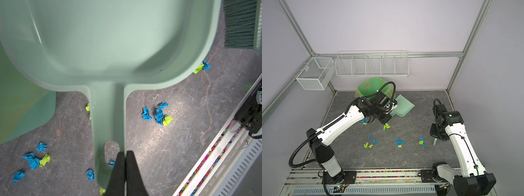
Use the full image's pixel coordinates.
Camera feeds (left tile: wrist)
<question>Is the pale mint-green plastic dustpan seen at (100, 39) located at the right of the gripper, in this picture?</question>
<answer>Nope</answer>
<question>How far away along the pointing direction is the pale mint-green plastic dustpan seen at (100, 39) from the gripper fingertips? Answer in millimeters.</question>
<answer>51</answer>
